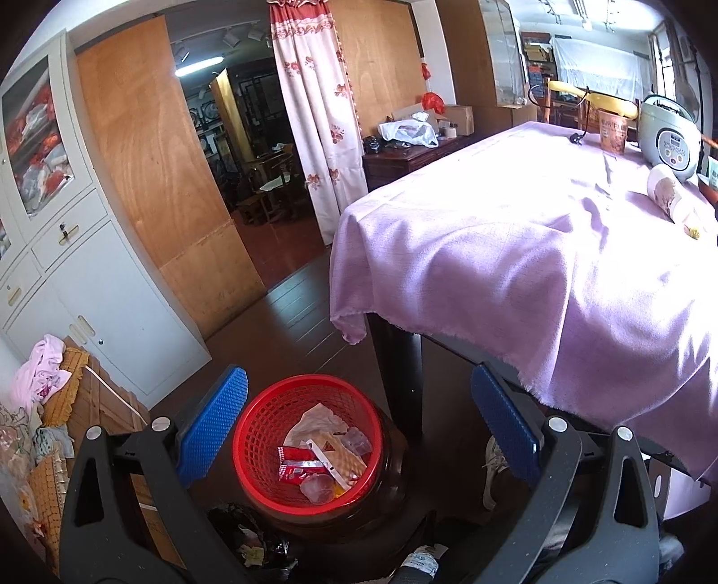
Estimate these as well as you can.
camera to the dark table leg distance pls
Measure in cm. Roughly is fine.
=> Looks like 49cm.
